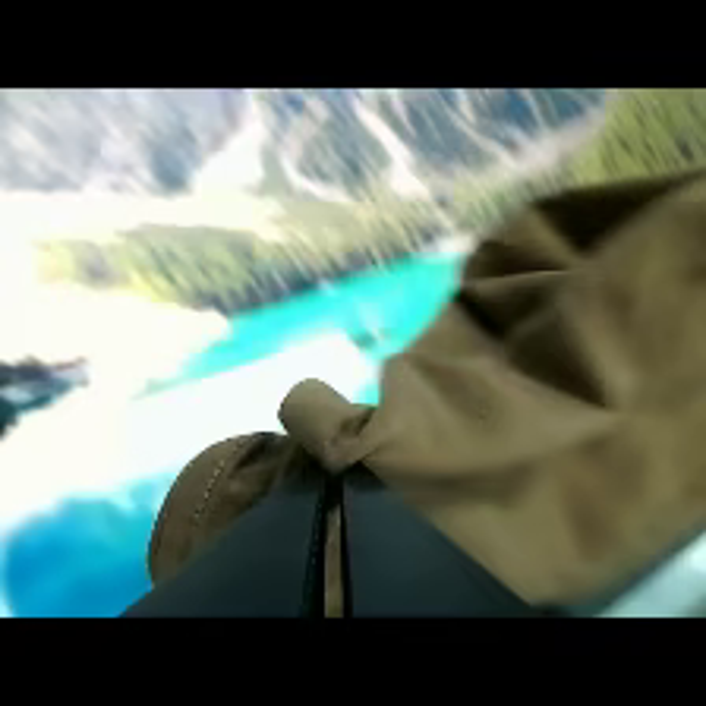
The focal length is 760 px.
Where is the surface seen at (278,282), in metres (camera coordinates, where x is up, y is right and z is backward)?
(0.065, -0.039, -0.593)

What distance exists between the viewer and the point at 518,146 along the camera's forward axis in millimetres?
745

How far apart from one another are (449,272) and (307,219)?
132 mm

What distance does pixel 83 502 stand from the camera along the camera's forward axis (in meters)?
0.488

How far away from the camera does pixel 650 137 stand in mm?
821

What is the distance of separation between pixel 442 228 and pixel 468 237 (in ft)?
0.083

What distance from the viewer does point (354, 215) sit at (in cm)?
64.3

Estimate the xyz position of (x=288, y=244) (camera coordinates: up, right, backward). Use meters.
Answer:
(0.097, -0.033, -0.609)

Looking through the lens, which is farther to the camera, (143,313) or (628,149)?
(628,149)

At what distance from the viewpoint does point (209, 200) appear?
594mm

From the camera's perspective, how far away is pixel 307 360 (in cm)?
57.8

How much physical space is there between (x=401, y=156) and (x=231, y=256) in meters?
0.203

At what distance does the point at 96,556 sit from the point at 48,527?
0.113ft

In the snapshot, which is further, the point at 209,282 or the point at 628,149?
the point at 628,149

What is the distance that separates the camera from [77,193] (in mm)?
553

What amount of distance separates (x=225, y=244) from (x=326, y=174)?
0.120 meters

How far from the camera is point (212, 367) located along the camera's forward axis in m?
0.549

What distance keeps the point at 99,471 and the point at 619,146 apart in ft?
2.048

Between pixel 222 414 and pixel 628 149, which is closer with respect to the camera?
pixel 222 414

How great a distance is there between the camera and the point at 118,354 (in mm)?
526

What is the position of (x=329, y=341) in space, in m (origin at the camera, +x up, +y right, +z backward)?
(0.018, 0.000, -0.591)
